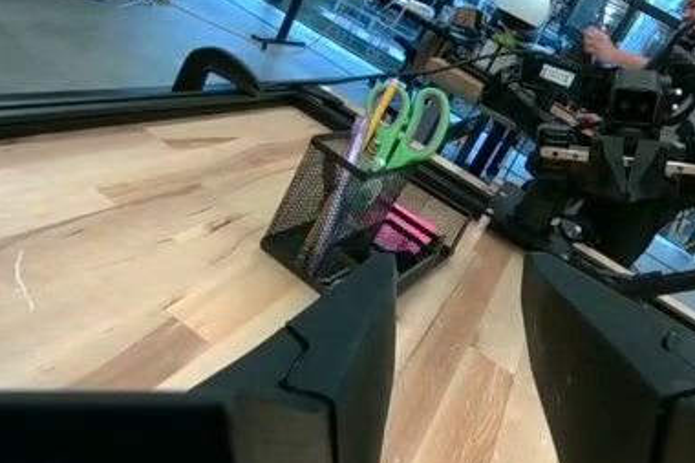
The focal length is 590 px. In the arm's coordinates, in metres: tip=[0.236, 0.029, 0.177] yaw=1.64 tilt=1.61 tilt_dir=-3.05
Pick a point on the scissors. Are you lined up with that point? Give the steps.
Scissors: pixel (410, 121)
Where the gripper would land, going straight down: below the image
Error right in the image ≈ 0.014 m
Error up in the image ≈ 0.376 m
Image right, in the arm's axes = (cos(yaw), sin(yaw)) = (cos(1.64), sin(1.64)) = (-0.069, 0.998)
Image up, in the arm's axes = (-sin(yaw), cos(yaw)) = (-0.998, -0.069)
Move = error right × image right + error up × image up = 0.014 × (-0.069, 0.998) + 0.376 × (-0.998, -0.069) = (-0.376, -0.012) m
New position = tip + move = (0.236, 0.029) + (-0.376, -0.012) = (-0.140, 0.017) m
Distance to move = √((-0.376)² + (-0.012)²) = 0.376 m
Lined up (within 0.02 m)? 0.376 ≥ 0.02, so no
